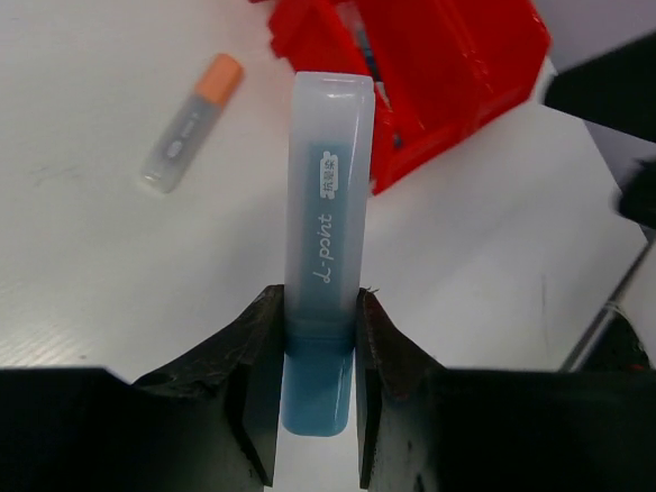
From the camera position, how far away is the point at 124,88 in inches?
12.06

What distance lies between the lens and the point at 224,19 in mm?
353

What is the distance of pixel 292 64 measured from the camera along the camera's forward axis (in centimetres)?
37.0

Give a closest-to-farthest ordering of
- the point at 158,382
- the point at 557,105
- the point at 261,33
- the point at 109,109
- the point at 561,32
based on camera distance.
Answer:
the point at 158,382 → the point at 557,105 → the point at 109,109 → the point at 261,33 → the point at 561,32

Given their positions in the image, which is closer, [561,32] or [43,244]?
[43,244]

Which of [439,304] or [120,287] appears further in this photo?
[439,304]

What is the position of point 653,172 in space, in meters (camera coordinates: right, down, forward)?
(0.074, -0.017, 0.098)

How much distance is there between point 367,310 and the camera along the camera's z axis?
0.119 meters

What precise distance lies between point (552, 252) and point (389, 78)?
26.1 centimetres

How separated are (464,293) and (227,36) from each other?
302mm

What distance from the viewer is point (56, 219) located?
272 mm

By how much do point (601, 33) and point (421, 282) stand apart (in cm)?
41.0

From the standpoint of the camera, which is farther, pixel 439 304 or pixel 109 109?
pixel 439 304

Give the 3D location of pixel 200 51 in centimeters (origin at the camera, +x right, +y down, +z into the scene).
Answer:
(-9.7, -14.8, 33.8)

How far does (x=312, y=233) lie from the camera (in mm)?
129

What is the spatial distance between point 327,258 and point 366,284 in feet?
0.775

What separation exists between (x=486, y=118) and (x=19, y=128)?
1.242 ft

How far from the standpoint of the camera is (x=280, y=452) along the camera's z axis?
1.001 feet

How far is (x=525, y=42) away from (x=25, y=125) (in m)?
0.436

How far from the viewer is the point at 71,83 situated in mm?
291

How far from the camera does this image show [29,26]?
287 mm

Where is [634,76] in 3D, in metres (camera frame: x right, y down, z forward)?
(0.118, -0.065, 0.167)

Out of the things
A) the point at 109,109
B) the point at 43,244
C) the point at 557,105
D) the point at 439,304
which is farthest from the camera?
the point at 439,304
